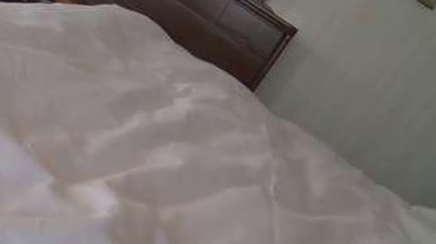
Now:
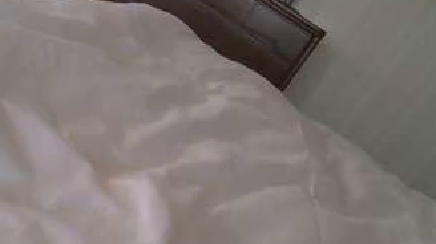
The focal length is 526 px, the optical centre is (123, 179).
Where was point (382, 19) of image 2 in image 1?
[352, 16]
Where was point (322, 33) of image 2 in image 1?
[293, 31]
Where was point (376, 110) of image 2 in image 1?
[348, 105]
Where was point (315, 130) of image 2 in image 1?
[282, 129]
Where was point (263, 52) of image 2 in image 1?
[237, 49]
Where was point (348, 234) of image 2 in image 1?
[304, 232]
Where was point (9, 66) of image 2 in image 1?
out of view
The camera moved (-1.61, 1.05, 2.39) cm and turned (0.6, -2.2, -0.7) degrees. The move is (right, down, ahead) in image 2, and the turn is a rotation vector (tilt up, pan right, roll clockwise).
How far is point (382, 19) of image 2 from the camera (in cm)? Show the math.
In image 1: (352, 16)
Lens distortion: small
Without the rotation = (352, 16) rotated by (-0.6, 2.2, 0.7) degrees = (378, 22)
Parallax in x = 378 − 382 = -4 px, too small to triangulate
Estimated depth ≈ 308.0 cm
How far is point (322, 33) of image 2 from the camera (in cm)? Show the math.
In image 1: (293, 31)
Lens distortion: small
Without the rotation = (293, 31) rotated by (-0.6, 2.2, 0.7) degrees = (317, 37)
Parallax in x = 317 − 322 = -5 px, too small to triangulate
Estimated depth ≈ 276.6 cm
